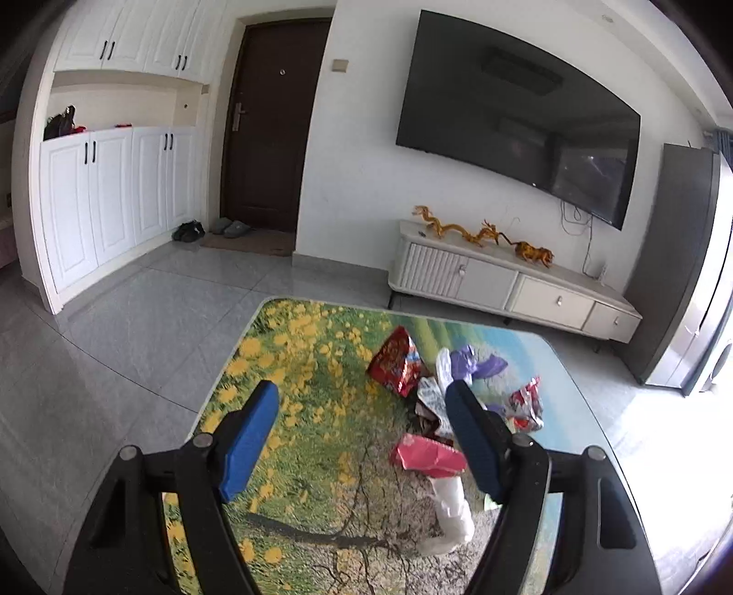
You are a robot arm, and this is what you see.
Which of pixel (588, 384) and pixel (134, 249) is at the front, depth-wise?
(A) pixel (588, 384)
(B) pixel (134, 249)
A
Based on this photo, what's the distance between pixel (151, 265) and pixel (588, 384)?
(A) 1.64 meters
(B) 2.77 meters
B
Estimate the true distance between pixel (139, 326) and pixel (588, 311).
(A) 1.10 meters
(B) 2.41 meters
B
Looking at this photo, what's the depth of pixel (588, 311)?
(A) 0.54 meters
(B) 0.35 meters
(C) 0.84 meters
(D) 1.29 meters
D
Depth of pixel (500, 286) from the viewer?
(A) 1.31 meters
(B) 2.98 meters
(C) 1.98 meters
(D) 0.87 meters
A
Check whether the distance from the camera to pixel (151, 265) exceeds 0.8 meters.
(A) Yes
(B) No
A
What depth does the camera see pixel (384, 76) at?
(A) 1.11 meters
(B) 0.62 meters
A
